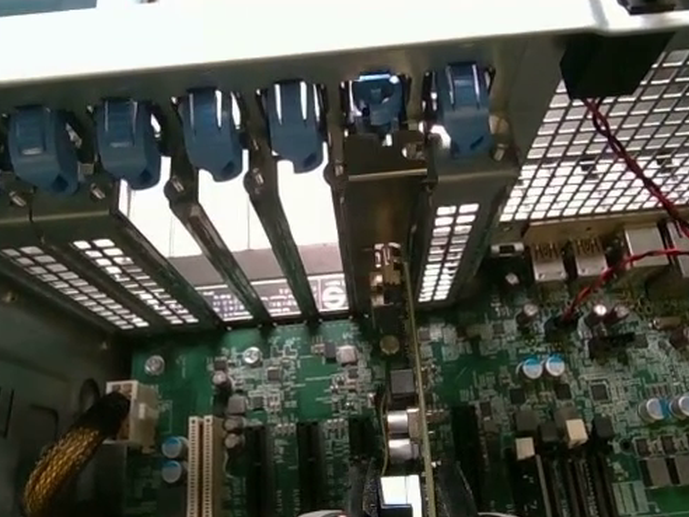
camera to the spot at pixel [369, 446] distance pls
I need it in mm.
About 213 millimetres.

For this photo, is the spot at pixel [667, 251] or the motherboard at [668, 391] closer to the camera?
The spot at pixel [667, 251] is nearer the lens.

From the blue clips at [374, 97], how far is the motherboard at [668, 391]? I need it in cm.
17.6 centimetres

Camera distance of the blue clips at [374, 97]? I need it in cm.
13.4 centimetres, roughly.

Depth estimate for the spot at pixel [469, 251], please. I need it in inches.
I'd estimate 7.1 inches.

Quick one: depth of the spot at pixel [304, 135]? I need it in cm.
13.0 centimetres or so.

